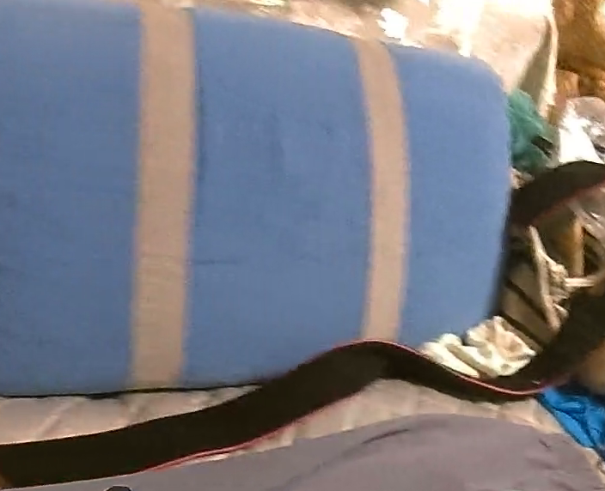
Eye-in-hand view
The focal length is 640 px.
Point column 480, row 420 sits 561 millimeters from the camera.
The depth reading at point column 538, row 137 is 746 millimeters.
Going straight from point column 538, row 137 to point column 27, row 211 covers 583 millimeters.
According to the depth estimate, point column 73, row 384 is 488 millimeters from the camera.
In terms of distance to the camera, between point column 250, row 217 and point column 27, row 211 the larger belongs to point column 250, row 217.
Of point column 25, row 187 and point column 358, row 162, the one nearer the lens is point column 25, row 187.
